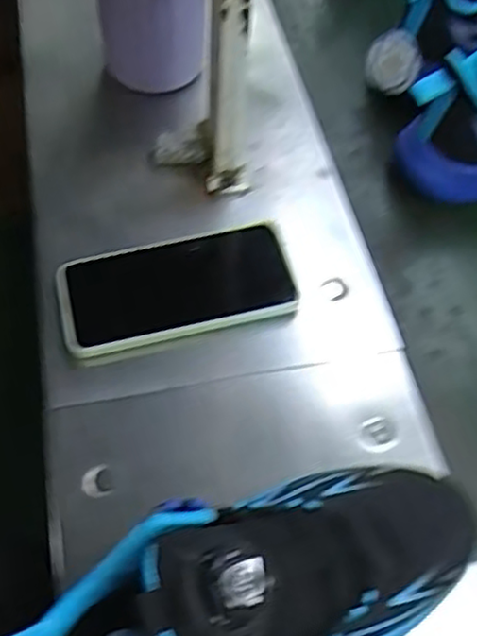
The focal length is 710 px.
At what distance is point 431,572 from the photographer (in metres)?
0.359

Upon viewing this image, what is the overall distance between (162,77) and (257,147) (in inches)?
4.32

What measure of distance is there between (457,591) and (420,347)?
0.169 meters

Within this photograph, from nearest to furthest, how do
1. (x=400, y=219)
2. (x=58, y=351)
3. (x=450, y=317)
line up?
(x=58, y=351), (x=450, y=317), (x=400, y=219)

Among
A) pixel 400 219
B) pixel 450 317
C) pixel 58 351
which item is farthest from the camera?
pixel 400 219

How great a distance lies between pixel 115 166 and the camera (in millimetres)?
570

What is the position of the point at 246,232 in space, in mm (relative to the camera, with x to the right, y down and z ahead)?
(5, -64, 523)

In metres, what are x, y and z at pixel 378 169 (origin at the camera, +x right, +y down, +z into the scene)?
(0.117, -0.126, 0.605)

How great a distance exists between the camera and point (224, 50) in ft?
1.504

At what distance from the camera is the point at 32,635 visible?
29.1 centimetres

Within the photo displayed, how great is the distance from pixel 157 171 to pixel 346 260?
0.164 m

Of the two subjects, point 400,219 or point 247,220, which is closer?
point 247,220

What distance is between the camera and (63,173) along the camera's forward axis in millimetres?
577

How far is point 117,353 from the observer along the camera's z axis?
47.6 centimetres

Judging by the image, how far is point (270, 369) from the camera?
47.7cm

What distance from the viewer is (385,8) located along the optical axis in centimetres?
77.8

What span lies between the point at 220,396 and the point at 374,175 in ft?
0.830

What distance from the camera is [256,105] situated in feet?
1.950

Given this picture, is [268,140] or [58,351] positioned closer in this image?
[58,351]

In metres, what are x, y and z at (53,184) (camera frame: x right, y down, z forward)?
(-0.152, -0.110, 0.568)

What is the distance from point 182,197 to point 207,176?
29 mm

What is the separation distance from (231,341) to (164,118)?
21.3 cm
